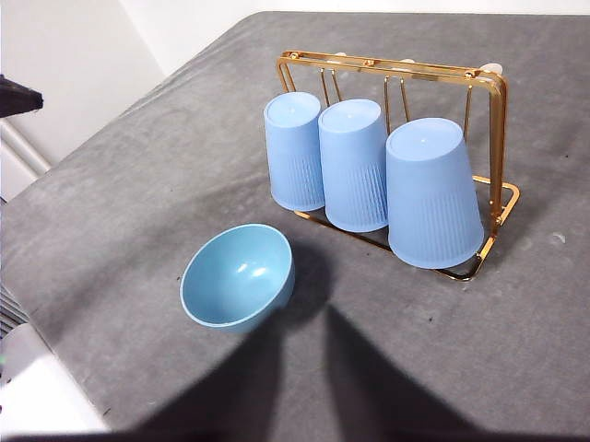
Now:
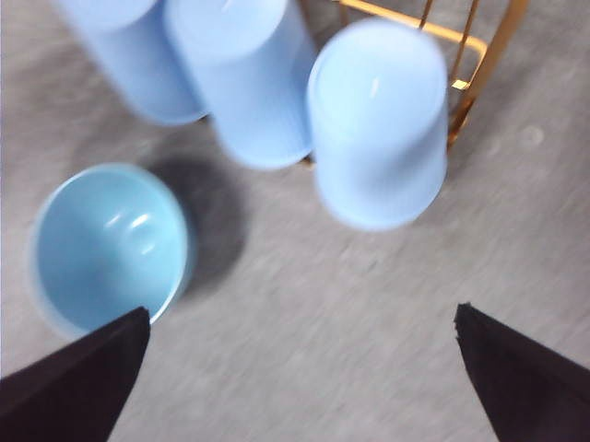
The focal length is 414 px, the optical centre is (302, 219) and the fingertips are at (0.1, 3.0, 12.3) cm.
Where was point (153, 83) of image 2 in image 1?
[296, 173]
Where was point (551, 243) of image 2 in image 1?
[582, 311]
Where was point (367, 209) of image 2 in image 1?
[424, 249]
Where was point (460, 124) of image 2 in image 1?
[498, 229]
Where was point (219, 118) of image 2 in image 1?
[329, 192]
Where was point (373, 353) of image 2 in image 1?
[429, 386]
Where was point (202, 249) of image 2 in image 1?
[296, 298]
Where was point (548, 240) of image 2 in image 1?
[579, 309]
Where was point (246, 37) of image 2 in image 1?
[355, 127]
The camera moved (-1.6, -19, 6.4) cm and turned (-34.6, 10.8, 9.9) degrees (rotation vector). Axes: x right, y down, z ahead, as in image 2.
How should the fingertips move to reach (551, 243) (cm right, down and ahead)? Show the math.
Same point in image 1: (582, 311)
Lens distortion: small
With the camera's turn undone = (582, 311) rotated by (34.6, -10.8, -9.9) degrees = (486, 11)
Disparity in y = 11 - 243 = -232 px
Pixels from centre = 11 - 219 = -208 px
Depth = (focal length * move down - pixels from centre * move ahead) / disparity = (414 * (-19) - (-208) * 6.4) / (-232) = (-7866 - (-1331.2)) / (-232) = -6534.8 / (-232) = 28.2 cm
Right of the camera ≈ 16.8 cm
Down from the camera ≈ 1.6 cm
Offset = (right, down, depth) - fingertips = (16.8, 1.6, 28.2) - (0.1, 3.0, 12.3) = (16.7, -1.4, 15.9) cm
Would the fingertips close on that exact spot? no
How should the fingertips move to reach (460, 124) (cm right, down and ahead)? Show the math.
Same point in image 1: (498, 229)
Lens distortion: small
With the camera's turn undone = (498, 229) rotated by (34.6, -10.8, -9.9) degrees = (413, -77)
Disparity in y = -77 - 124 = -201 px
Pixels from centre = -77 - 219 = -296 px
Depth = (focal length * move down - pixels from centre * move ahead) / disparity = (414 * (-19) - (-296) * 6.4) / (-201) = (-7866 - (-1894.4)) / (-201) = -5971.6 / (-201) = 29.7 cm
Right of the camera = (x - centre x) * depth / focal length = (460 - 302) * 29.7 / 414 = 11.3 cm
Down from the camera = (y - centre y) * depth / focal length = (124 - 219) * 29.7 / 414 = -6.8 cm
Offset = (right, down, depth) - fingertips = (11.3, -6.8, 29.7) - (0.1, 3.0, 12.3) = (11.2, -9.8, 17.4) cm
Would the fingertips close on that exact spot? no
